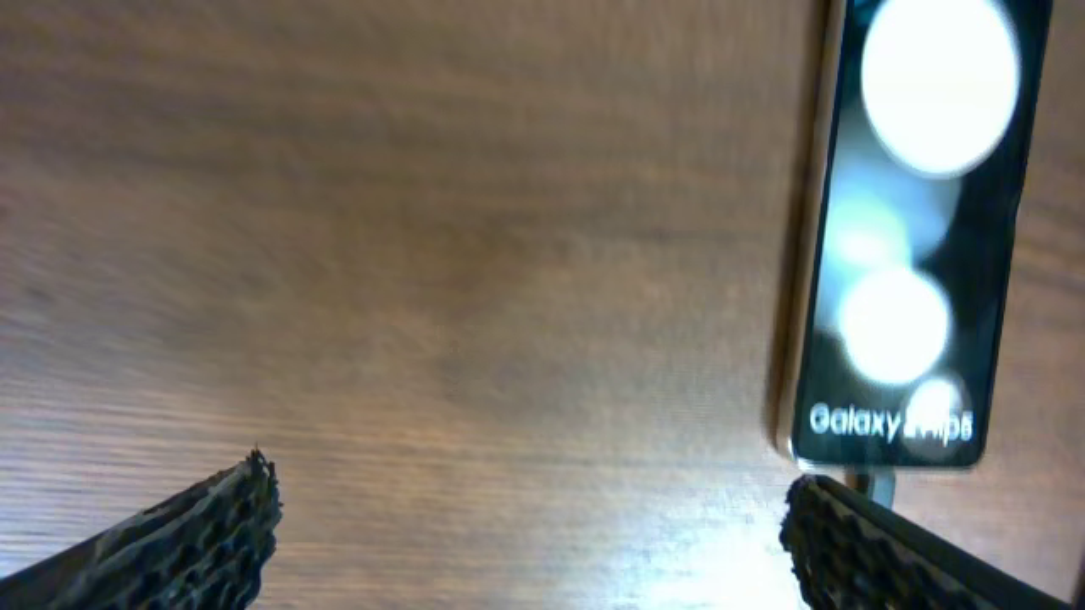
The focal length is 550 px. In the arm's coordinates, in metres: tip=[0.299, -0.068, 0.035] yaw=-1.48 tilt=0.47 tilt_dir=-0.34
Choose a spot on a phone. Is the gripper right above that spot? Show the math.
Phone: pixel (928, 90)
Going straight down, the gripper lands at: (498, 428)
Offset right in the picture ≈ 0.124 m
Offset up in the picture ≈ 0.096 m
Picture right, in the arm's axes = (cos(yaw), sin(yaw)) = (cos(-1.48), sin(-1.48)) = (0.091, -0.996)
Picture up, in the arm's axes = (-sin(yaw), cos(yaw)) = (0.996, 0.091)
Move = offset right × picture right + offset up × picture up = 0.124 × (0.091, -0.996) + 0.096 × (0.996, 0.091) = (0.107, -0.115) m
Target = tip + move = (0.299, -0.068) + (0.107, -0.115) = (0.406, -0.183) m
Length of the move = √(0.107² + (-0.115)²) = 0.157 m
Lined up (within 0.02 m)? 0.157 ≥ 0.02, so no
